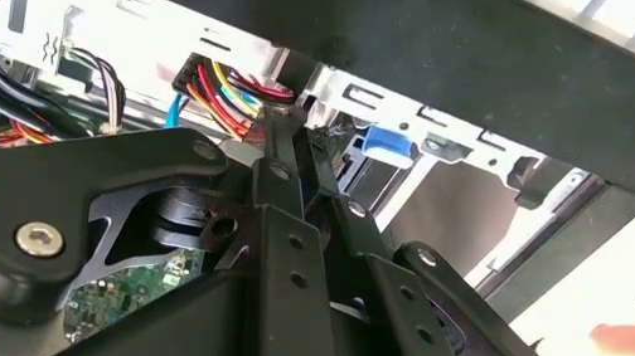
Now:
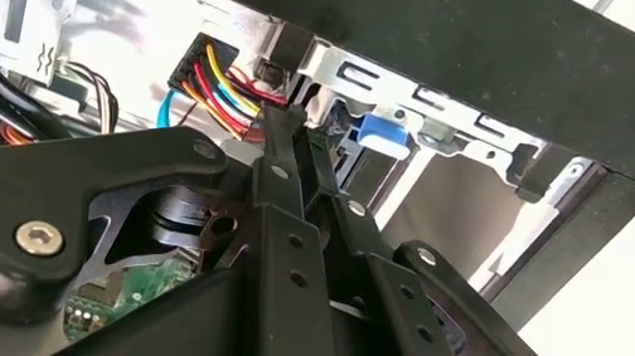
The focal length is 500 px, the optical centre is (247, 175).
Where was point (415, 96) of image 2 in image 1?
[419, 114]
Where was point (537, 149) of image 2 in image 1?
[538, 160]
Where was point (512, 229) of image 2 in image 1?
[510, 230]
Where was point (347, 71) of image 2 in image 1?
[352, 92]
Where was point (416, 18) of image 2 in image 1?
[421, 45]
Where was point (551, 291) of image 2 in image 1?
[545, 287]
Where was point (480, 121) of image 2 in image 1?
[483, 136]
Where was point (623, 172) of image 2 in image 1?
[620, 184]
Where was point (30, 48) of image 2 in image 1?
[35, 38]
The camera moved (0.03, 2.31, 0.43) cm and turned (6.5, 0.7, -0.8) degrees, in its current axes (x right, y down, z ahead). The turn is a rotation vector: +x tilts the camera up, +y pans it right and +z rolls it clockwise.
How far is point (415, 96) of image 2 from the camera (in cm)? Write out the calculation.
Match in image 1: (419, 114)
Lens distortion: small
Corrected for the turn = (419, 114) rotated by (-6.5, -0.7, 0.8) degrees = (411, 173)
Disparity in y = 173 - 96 = 77 px
Pixels from centre = 173 - 175 = -2 px
Depth = (focal length * move down - pixels from centre * move ahead) / disparity = (500 * 2.31 - (-2) * 0.43) / 77 = (1155 - (-0.86)) / 77 = 1155.86 / 77 = 15.0 cm
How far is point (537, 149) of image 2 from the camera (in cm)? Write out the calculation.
Match in image 1: (538, 160)
Lens distortion: small
Corrected for the turn = (538, 160) rotated by (-6.5, -0.7, 0.8) degrees = (531, 221)
Disparity in y = 221 - 149 = 72 px
Pixels from centre = 221 - 175 = 46 px
Depth = (focal length * move down - pixels from centre * move ahead) / disparity = (500 * 2.31 - 46 * 0.43) / 72 = (1155 - 19.78) / 72 = 1135.22 / 72 = 15.8 cm
